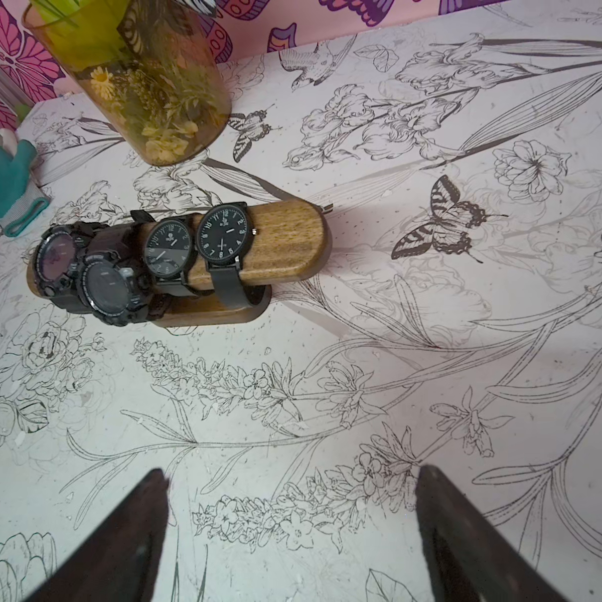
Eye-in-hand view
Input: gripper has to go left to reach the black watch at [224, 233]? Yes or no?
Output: yes
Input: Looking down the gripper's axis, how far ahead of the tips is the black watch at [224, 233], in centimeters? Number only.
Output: 15.7
